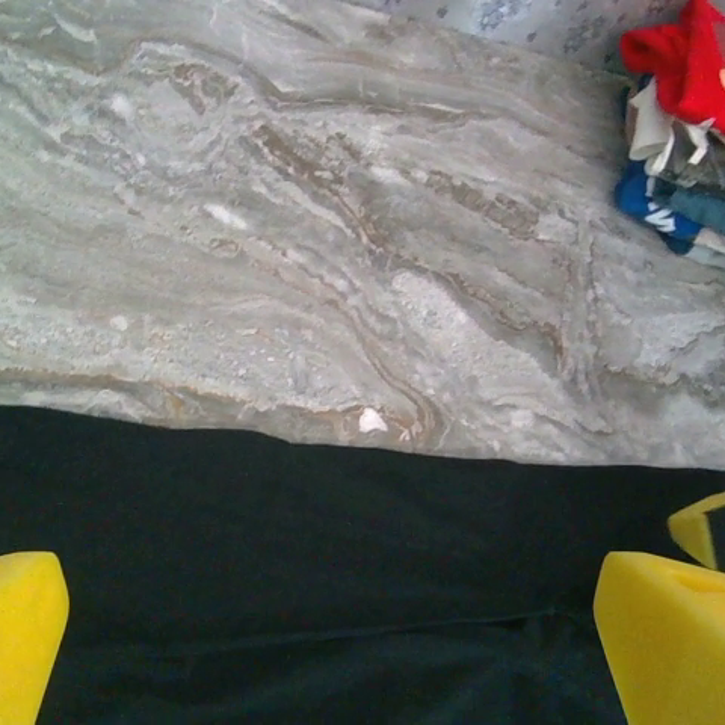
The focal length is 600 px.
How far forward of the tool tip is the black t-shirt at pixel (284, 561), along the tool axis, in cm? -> 19.7 centimetres
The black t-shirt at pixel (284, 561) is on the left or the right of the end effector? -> left
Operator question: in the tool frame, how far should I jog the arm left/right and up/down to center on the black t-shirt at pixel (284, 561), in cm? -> left: 2.5 centimetres and down: 18.5 centimetres
